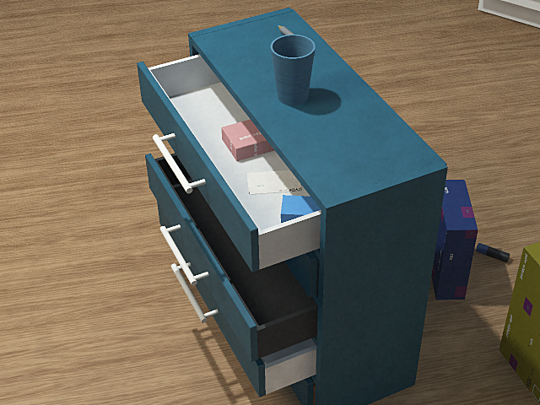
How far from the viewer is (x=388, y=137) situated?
1.418 metres

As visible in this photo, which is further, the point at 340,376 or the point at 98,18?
the point at 98,18

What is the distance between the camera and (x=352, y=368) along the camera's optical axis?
1.584 metres

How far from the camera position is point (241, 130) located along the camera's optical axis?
1.556 metres

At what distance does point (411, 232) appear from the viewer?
1419 mm

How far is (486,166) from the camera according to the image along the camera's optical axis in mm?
2193

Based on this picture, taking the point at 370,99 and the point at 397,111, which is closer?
the point at 370,99

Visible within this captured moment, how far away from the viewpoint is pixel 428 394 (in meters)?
1.699

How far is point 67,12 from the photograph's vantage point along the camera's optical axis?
108.99 inches

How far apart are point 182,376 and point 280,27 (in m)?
0.683

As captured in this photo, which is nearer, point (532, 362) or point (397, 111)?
point (532, 362)

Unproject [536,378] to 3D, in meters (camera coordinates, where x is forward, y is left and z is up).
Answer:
(1.665, -0.488, -0.323)

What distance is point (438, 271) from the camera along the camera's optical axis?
6.043 ft

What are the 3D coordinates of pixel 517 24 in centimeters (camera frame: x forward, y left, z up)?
(268.0, -73.1, 52.7)

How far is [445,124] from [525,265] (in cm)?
78.6

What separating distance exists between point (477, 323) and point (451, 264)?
13.4cm

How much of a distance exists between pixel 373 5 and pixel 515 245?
42.20 inches
